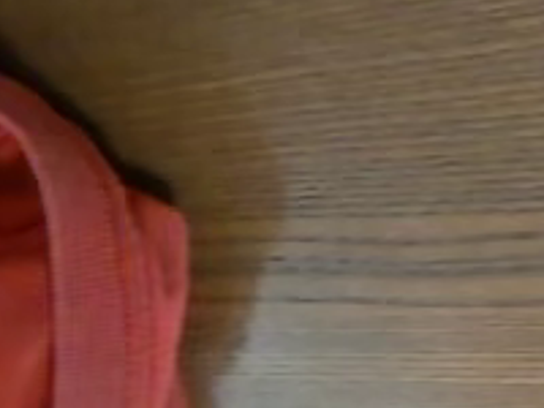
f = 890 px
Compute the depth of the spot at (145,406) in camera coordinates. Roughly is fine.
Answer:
0.21 meters.
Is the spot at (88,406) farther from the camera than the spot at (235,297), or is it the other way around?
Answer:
The spot at (235,297).
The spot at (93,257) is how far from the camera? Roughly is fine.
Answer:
0.20 meters.
